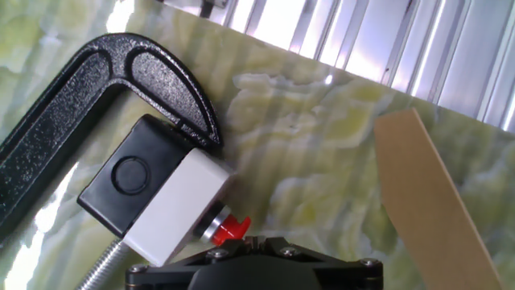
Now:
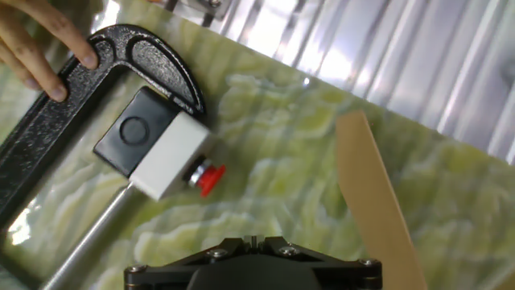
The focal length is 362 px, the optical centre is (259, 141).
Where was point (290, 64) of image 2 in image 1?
[310, 56]
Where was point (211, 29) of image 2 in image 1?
[211, 20]
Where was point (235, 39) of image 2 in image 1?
[241, 29]
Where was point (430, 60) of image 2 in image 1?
[487, 42]
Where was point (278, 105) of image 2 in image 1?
[300, 108]
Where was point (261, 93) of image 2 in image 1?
[279, 95]
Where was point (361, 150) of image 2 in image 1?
[418, 160]
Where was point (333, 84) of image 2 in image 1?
[367, 77]
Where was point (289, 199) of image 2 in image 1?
[322, 227]
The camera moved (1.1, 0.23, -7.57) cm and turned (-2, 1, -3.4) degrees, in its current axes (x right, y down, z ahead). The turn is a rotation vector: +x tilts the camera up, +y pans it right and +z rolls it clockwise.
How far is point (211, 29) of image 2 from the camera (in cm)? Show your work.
In image 1: (211, 20)
Lens distortion: small
Without the rotation = (211, 20) rotated by (2, -1, 3.4) degrees = (212, 3)
Shift in y = 3 - 29 = -26 px
Pixels from centre = 3 - 141 = -138 px
Depth = (focal length · move down - pixels from centre · move ahead) / shift = (362 · 0.23 - (-138) · (-7.57)) / (-26) = (83.26 - 1044.66) / (-26) = -961.4 / (-26) = 37.0 cm
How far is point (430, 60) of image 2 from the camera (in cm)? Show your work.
In image 1: (487, 42)
Lens distortion: small
Without the rotation = (487, 42) rotated by (2, -1, 3.4) degrees = (486, 43)
Shift in x = 486 - 430 = 56 px
Pixels from centre = 486 - 259 = 227 px
Depth = (focal length · move right - pixels from centre · move ahead) / shift = (362 · 1.1 - 227 · (-7.57)) / 56 = (398.2 - (-1718.39)) / 56 = 2116.59 / 56 = 37.8 cm
